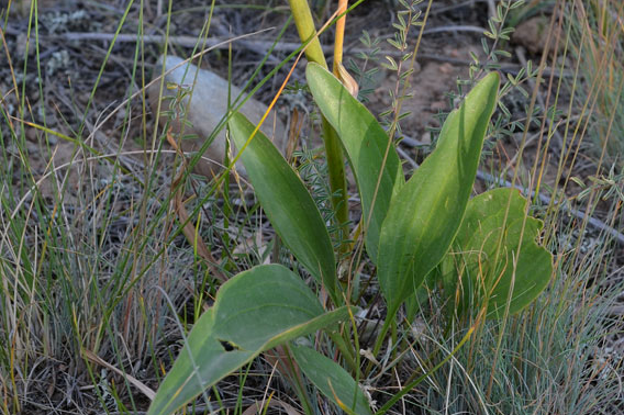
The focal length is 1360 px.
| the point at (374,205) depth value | 63.9 cm |
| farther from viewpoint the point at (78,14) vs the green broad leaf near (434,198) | the point at (78,14) |
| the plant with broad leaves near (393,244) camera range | 63.0 cm |
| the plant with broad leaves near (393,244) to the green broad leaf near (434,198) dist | 3.0 cm |
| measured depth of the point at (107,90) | 93.5 cm |
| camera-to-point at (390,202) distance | 63.4 cm |
